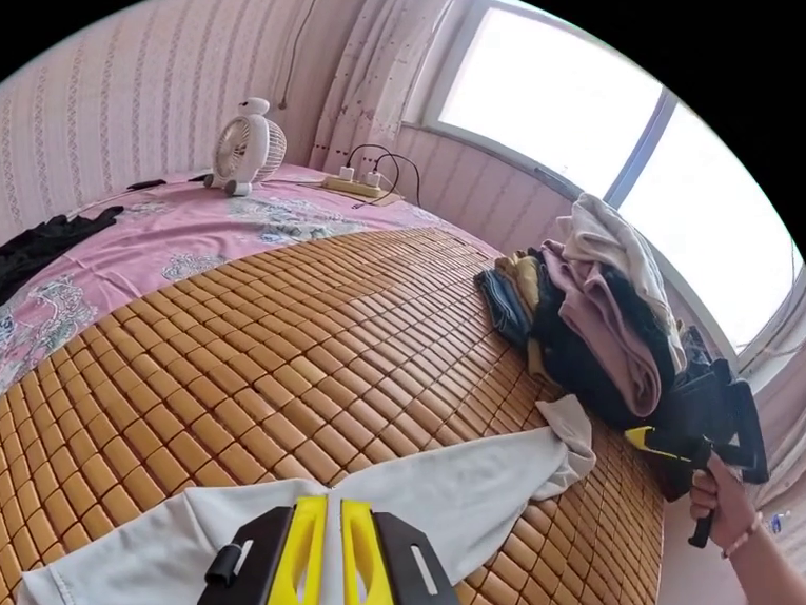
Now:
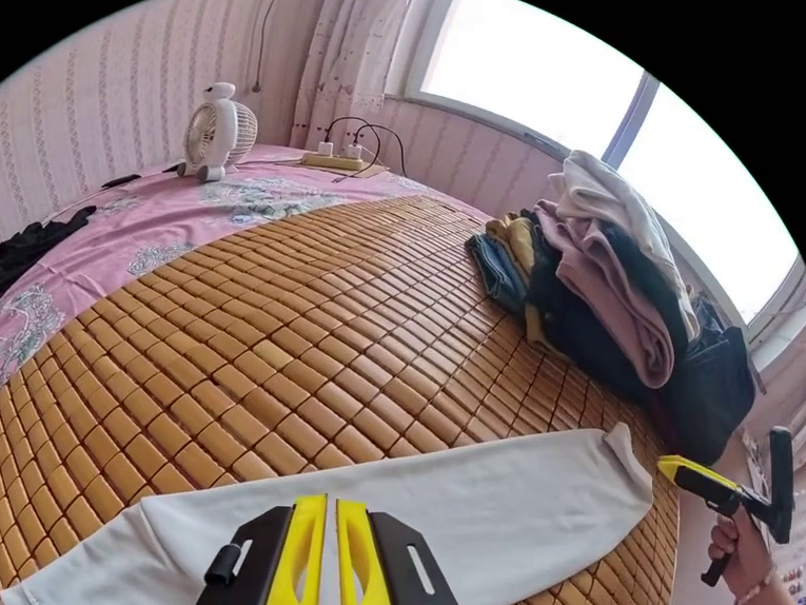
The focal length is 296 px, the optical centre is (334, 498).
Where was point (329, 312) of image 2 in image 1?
[356, 336]
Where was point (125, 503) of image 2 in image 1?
[167, 494]
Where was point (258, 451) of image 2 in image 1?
[297, 456]
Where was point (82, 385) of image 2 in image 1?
[120, 379]
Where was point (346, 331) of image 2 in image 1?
[371, 354]
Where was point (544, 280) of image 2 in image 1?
[546, 318]
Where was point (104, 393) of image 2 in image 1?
[145, 389]
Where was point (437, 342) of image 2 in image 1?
[450, 369]
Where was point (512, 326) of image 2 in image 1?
[515, 358]
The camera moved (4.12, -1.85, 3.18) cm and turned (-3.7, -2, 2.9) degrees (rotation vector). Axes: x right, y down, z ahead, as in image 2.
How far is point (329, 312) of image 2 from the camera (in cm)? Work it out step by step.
Match in image 1: (356, 336)
Lens distortion: too large to triangulate
Estimated depth ≈ 35.6 cm
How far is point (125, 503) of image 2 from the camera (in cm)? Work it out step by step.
Match in image 1: (167, 494)
Lens distortion: too large to triangulate
Estimated depth ≈ 23.8 cm
